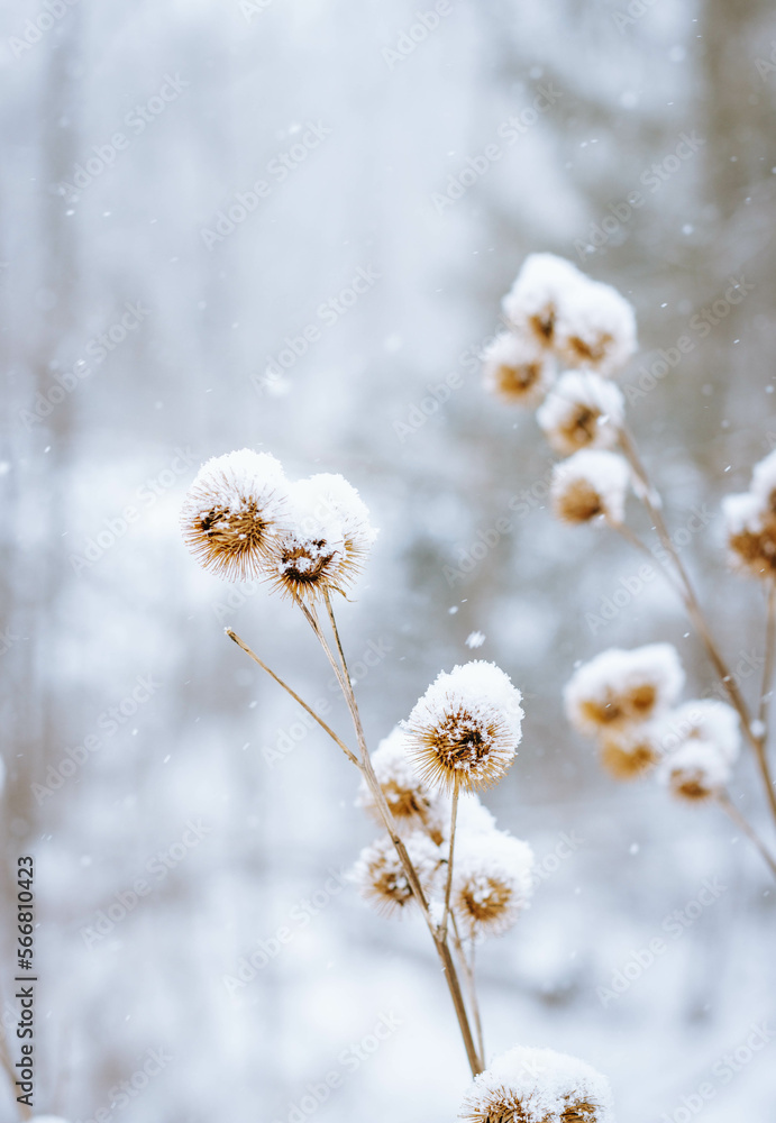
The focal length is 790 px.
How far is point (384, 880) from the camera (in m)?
0.225
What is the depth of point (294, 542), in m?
0.184
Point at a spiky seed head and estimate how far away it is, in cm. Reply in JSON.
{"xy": [235, 512], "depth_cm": 18.3}
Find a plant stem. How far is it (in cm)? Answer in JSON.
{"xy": [402, 848], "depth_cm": 18.7}
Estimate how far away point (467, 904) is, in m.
0.223
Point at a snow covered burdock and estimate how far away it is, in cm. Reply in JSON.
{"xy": [275, 525], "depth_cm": 18.4}
